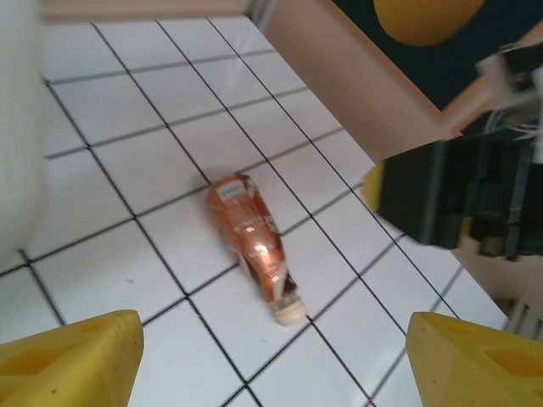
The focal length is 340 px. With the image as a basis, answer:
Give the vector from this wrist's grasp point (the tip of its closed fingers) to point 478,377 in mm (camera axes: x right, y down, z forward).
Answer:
(38, -1, -31)

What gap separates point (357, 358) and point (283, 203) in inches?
8.09

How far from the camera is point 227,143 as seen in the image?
0.460 metres

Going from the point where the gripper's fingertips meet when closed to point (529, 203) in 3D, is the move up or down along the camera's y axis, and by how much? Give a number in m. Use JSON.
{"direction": "up", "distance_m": 0.035}

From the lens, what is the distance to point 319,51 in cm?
64.2

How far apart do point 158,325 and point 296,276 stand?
0.535 ft

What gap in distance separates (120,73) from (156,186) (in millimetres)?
183

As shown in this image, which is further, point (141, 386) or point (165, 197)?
point (165, 197)

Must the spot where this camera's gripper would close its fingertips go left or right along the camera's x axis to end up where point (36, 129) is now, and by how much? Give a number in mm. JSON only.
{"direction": "left", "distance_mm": 158}

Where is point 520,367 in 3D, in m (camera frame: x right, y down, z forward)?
(0.052, 0.034, 0.069)

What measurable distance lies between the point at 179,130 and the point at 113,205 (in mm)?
140

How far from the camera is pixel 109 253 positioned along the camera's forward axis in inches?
12.73

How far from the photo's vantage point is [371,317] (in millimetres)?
411

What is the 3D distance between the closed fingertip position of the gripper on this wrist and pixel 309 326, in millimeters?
297

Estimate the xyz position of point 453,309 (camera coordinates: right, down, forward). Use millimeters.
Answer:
(263, 149, 477)

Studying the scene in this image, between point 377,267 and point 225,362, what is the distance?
0.245 m

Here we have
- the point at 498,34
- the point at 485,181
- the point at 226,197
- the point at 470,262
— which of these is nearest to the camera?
the point at 485,181

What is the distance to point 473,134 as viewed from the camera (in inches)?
20.25

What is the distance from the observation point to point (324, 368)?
1.157 ft

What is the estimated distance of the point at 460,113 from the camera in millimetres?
517

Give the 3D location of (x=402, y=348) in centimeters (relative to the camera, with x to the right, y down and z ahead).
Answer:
(16.2, 17.5, 40.6)

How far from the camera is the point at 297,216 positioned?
44.4 cm

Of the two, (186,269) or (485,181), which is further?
(186,269)

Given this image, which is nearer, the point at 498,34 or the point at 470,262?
the point at 498,34

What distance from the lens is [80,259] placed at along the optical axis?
0.310m

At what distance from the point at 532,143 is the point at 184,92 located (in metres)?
0.418

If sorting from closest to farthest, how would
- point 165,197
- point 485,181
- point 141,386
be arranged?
point 485,181, point 141,386, point 165,197
